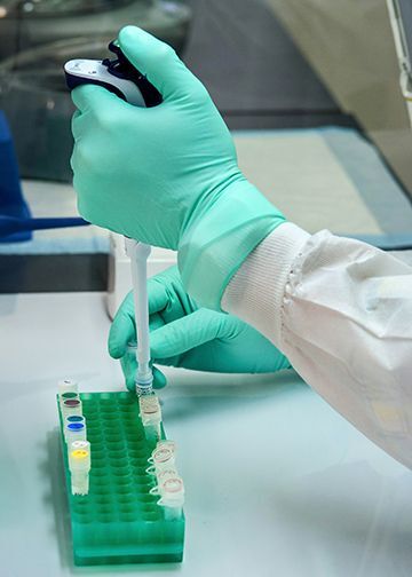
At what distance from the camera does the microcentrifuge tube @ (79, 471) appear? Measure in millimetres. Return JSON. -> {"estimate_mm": 966}
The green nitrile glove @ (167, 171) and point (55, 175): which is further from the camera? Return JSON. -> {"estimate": "point (55, 175)"}
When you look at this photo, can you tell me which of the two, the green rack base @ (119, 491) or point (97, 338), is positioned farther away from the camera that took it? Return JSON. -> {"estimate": "point (97, 338)"}
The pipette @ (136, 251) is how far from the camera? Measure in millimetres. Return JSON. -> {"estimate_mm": 1017}
